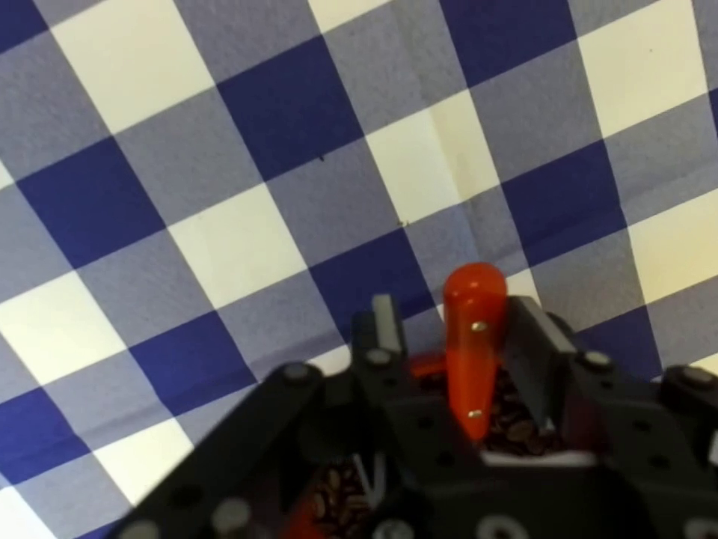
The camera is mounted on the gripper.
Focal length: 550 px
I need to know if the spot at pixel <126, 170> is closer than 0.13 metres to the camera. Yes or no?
no

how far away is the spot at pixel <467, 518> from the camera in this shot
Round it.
0.07 metres

